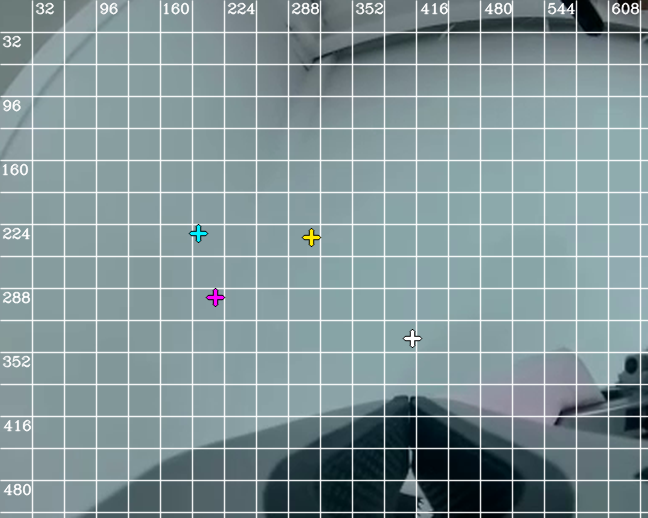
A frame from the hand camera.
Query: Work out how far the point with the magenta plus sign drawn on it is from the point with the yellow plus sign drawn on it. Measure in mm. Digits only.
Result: 482
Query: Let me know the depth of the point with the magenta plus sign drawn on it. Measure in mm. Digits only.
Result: 1098
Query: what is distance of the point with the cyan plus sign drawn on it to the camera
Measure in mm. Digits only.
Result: 1046
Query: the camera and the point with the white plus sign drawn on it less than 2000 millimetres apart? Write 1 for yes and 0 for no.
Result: 1
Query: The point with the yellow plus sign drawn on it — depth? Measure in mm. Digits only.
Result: 1060
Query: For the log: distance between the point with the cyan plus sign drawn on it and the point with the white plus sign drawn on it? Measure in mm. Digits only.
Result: 906
